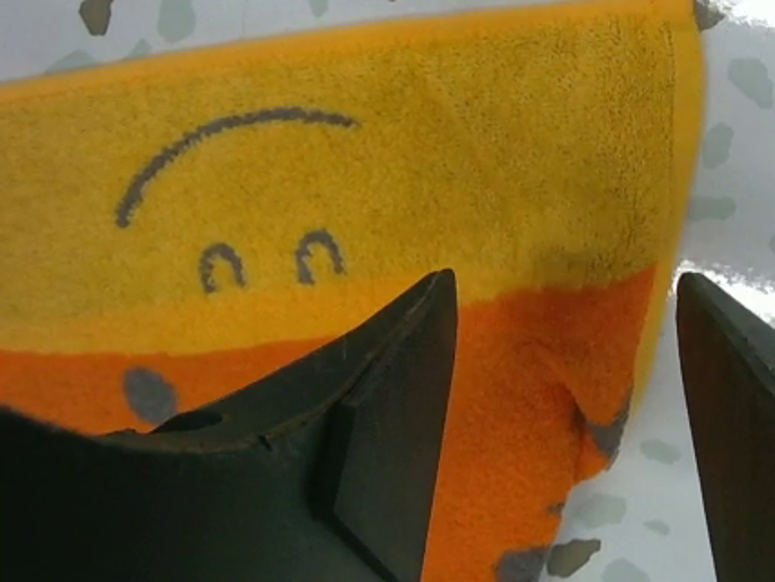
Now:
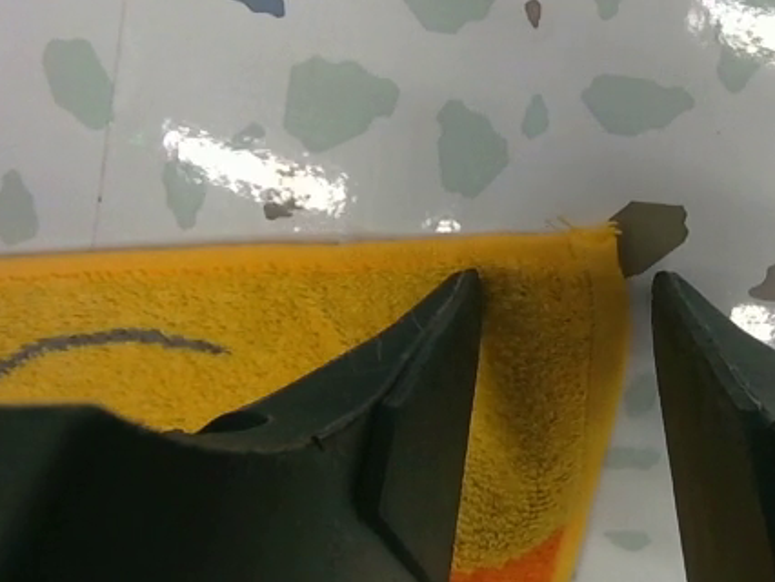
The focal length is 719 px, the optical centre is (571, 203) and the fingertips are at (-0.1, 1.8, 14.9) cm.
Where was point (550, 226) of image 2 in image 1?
out of view
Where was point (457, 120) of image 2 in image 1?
out of view
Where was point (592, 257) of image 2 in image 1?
[670, 12]
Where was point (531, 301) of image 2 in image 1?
[621, 49]
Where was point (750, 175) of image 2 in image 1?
out of view
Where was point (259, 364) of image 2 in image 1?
[384, 134]
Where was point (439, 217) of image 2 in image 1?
out of view
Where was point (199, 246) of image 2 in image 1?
[332, 29]
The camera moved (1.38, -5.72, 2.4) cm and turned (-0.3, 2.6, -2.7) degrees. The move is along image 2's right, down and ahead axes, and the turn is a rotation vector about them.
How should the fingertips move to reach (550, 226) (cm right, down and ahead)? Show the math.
Same point in image 1: out of view, so can't triangulate
Depth ~ 14.9 cm
Right of the camera = (x - centre x) * depth / focal length = (550 - 571) * 14.9 / 719 = -0.4 cm
Down from the camera = (y - centre y) * depth / focal length = (226 - 203) * 14.9 / 719 = 0.5 cm
From the fingertips = (right, down, depth) - fingertips = (-0.4, 0.5, 14.9) - (-0.1, 1.8, 14.9) = (-0.3, -1.3, 0.0) cm
Between the fingers? maybe
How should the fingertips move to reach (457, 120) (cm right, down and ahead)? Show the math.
Same point in image 1: out of view, so can't triangulate
Depth ~ 14.3 cm
Right of the camera = (x - centre x) * depth / focal length = (457 - 571) * 14.3 / 719 = -2.3 cm
Down from the camera = (y - centre y) * depth / focal length = (120 - 203) * 14.3 / 719 = -1.7 cm
From the fingertips = (right, down, depth) - fingertips = (-2.3, -1.7, 14.3) - (-0.1, 1.8, 14.9) = (-2.2, -3.5, -0.6) cm
Between the fingers? no
